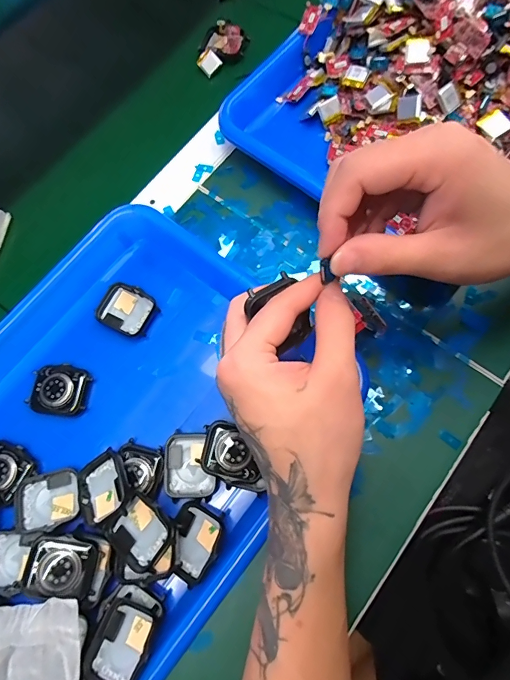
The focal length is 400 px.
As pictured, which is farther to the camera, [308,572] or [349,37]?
[349,37]

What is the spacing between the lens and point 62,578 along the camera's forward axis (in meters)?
0.255

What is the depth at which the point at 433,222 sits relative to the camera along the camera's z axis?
0.197 metres

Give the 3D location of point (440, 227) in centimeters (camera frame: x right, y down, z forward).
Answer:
(9.1, -5.5, 19.6)

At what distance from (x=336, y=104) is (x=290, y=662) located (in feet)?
1.304

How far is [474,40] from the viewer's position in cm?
29.4

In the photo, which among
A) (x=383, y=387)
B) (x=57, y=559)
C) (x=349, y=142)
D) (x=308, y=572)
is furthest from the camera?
(x=349, y=142)

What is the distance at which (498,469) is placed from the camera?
1.088ft

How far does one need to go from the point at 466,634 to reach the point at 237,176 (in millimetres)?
428

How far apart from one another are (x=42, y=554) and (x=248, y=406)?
7.19 inches

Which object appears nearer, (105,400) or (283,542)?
(283,542)

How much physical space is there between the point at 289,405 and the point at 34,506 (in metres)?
0.211

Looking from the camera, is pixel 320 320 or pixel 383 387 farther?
pixel 383 387

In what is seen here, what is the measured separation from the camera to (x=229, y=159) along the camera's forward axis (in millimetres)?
368

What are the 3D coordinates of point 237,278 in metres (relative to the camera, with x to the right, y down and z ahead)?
(-0.014, -0.047, 0.306)

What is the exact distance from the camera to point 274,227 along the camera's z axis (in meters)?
0.346

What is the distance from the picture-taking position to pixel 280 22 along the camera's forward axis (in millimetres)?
441

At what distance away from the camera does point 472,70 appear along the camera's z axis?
307 millimetres

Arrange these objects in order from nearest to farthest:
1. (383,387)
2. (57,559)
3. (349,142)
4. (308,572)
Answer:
(308,572), (57,559), (383,387), (349,142)

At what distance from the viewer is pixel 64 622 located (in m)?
0.223

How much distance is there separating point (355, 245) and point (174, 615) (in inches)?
9.74

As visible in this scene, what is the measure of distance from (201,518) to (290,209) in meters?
0.258

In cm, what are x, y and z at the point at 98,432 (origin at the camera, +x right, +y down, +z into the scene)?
(-11.8, 7.0, 30.2)
